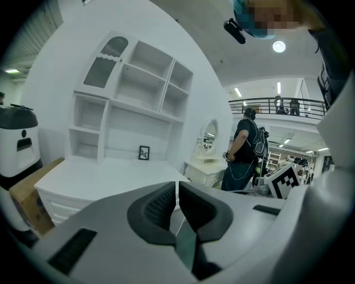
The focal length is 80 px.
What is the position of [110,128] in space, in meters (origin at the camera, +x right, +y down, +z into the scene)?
(-0.680, -0.129, 0.724)

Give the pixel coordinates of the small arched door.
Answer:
(108, 62)

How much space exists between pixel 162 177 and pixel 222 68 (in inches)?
252.30

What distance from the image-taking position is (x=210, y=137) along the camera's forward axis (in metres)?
1.776

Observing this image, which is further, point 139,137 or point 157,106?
point 139,137

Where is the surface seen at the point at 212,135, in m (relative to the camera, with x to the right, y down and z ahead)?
(0.795, -0.121, 1.799)

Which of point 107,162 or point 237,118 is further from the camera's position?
point 237,118

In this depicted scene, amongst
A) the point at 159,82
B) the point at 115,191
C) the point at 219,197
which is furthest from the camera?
the point at 159,82

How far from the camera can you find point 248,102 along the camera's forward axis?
365.7cm

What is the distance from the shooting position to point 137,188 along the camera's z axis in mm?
438

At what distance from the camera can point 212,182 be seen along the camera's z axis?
3.639 feet

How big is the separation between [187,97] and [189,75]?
364 mm

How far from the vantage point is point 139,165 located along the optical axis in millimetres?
756

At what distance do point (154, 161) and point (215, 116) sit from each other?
5.018 ft

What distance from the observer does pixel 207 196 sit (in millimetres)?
68

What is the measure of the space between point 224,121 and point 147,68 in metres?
1.990

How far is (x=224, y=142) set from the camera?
2.085m

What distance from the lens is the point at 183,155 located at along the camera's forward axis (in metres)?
1.333
